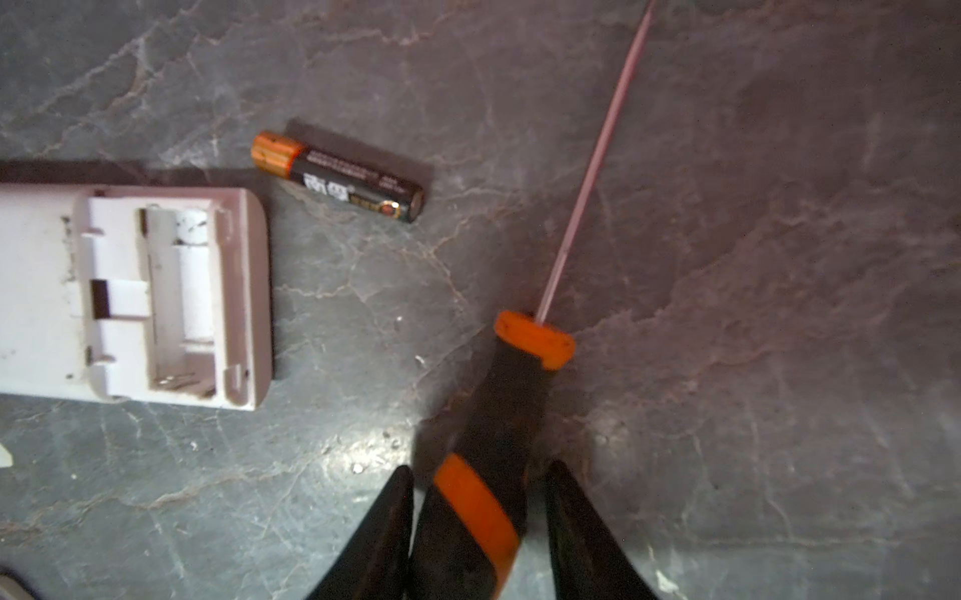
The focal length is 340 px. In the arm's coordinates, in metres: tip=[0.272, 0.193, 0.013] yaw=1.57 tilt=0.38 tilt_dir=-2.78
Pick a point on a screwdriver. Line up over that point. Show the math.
Screwdriver: pixel (472, 523)
Spot straight below the gripper: (470, 484)
Offset right in the picture: about 0.003 m
Offset up in the picture: about 0.005 m (measured in the arm's xy plane; from this camera angle, the point appears below the landing spot)
Picture right, in the arm's axes = (cos(yaw), sin(yaw)) = (cos(1.57), sin(1.57)) = (0.001, 1.000)
Picture up, in the arm's axes = (-sin(yaw), cos(yaw)) = (-1.000, 0.001)
Move = offset right * picture right + offset up * picture up = 0.003 * (0.001, 1.000) + 0.005 * (-1.000, 0.001) = (-0.005, 0.003) m
Target = tip + move = (0.272, 0.193) + (-0.005, 0.003) = (0.267, 0.196) m
Distance to move = sqrt((-0.005)^2 + 0.003^2) = 0.006 m
Lined up to begin with (within 0.02 m)? 0.006 < 0.02, so yes
